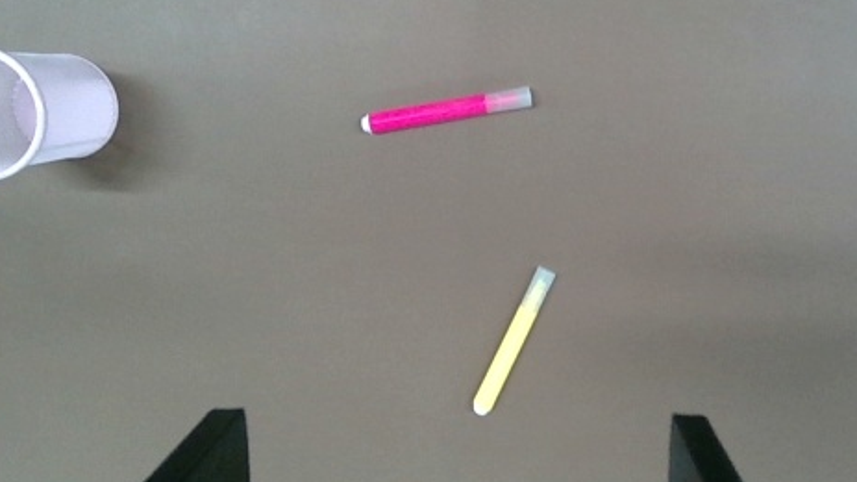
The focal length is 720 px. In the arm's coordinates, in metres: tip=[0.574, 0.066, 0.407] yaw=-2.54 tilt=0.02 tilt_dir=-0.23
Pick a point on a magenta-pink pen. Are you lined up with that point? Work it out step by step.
Magenta-pink pen: at (502, 101)
Going straight down, the gripper lands at: (502, 191)
Error right in the image ≈ 0.001 m
Error up in the image ≈ 0.072 m
Image right, in the arm's axes = (cos(yaw), sin(yaw)) = (cos(-2.54), sin(-2.54)) = (-0.824, -0.566)
Image up, in the arm's axes = (-sin(yaw), cos(yaw)) = (0.566, -0.824)
Move = error right · image right + error up · image up = 0.001 · (-0.824, -0.566) + 0.072 · (0.566, -0.824) = (0.040, -0.060) m
New position = tip + move = (0.574, 0.066) + (0.040, -0.060) = (0.614, 0.006) m
Distance to move = √(0.040² + (-0.060)²) = 0.072 m
Lined up (within 0.02 m)? 0.072 ≥ 0.02, so no
